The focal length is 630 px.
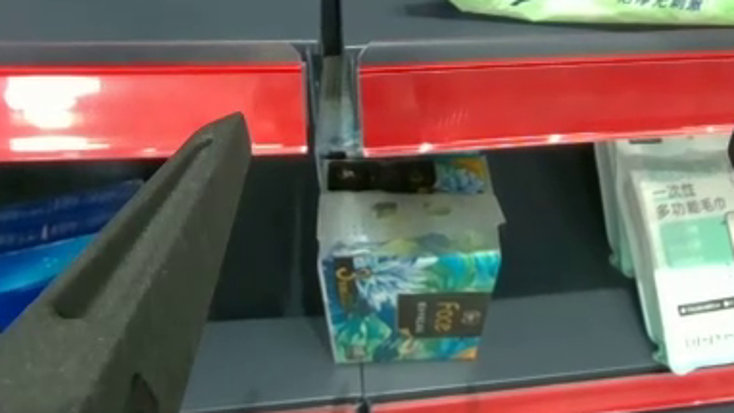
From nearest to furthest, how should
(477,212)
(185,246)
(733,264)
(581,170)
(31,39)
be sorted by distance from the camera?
1. (185,246)
2. (31,39)
3. (477,212)
4. (733,264)
5. (581,170)

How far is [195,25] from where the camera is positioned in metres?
0.27

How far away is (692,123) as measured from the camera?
28.3 cm

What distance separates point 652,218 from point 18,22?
528 mm

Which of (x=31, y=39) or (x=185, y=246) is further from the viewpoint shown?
(x=31, y=39)

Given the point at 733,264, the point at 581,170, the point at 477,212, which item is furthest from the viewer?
the point at 581,170

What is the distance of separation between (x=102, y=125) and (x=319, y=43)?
0.09m

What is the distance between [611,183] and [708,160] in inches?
3.80

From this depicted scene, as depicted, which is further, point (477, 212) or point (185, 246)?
point (477, 212)

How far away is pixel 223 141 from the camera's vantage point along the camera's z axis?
11.5 cm

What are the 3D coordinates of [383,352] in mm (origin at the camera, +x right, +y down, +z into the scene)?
(17, 133, 596)

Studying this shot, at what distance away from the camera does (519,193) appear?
0.72 meters

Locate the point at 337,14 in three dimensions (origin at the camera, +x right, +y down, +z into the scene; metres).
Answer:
(-0.013, -0.088, 0.290)

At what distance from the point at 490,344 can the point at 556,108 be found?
395 millimetres

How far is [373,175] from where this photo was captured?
49.0cm

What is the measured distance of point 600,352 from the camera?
0.62m

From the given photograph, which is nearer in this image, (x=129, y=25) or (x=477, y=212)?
(x=129, y=25)

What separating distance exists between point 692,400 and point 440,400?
25.1 centimetres

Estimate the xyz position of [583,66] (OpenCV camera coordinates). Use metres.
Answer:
(0.095, -0.061, 0.267)

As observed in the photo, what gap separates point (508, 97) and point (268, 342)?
1.425 feet

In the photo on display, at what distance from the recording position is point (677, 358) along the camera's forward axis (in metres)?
0.59

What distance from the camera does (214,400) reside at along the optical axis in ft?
1.99

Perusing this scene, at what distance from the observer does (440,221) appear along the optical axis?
0.47m
